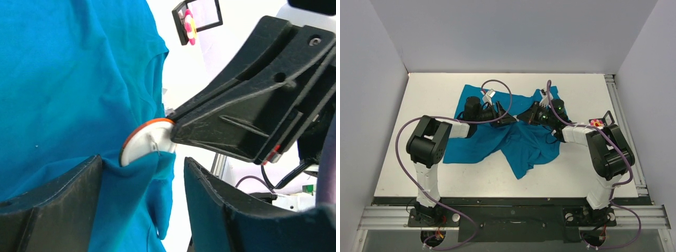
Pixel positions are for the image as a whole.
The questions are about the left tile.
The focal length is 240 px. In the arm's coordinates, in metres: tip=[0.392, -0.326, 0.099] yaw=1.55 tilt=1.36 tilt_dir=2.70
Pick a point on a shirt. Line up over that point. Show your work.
Shirt: at (29, 82)
Going straight down, the gripper lands at: (142, 160)
Offset right in the picture: about -0.028 m
Offset up in the picture: about 0.059 m
Picture right, in the arm's axes = (cos(yaw), sin(yaw)) = (cos(1.55), sin(1.55)) = (0.021, 1.000)
Picture up, in the arm's axes = (-sin(yaw), cos(yaw)) = (-1.000, 0.021)
Move = offset right * picture right + offset up * picture up = -0.028 * (0.021, 1.000) + 0.059 * (-1.000, 0.021) = (-0.060, -0.027) m
Target = tip + move = (0.392, -0.326) + (-0.060, -0.027) = (0.332, -0.353) m
Distance to move = sqrt((-0.060)^2 + (-0.027)^2) = 0.066 m
Lined up to begin with (within 0.02 m)? 0.066 >= 0.02, so no
